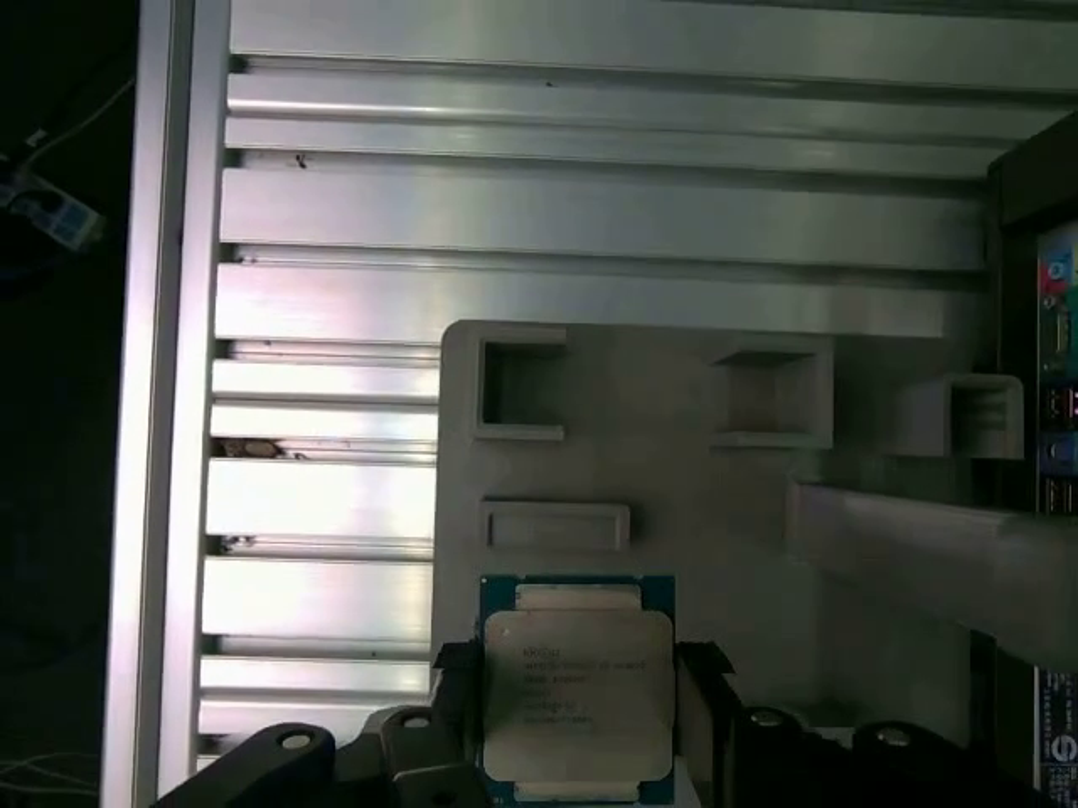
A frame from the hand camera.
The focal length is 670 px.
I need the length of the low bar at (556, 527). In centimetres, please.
5.5 cm or so.
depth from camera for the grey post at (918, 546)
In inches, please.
Roughly 7.0 in.
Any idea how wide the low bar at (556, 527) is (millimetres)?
Looks like 18 mm.
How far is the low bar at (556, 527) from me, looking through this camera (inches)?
10.0 in from the camera.
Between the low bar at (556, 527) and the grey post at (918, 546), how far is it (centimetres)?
Looks like 12.2 cm.
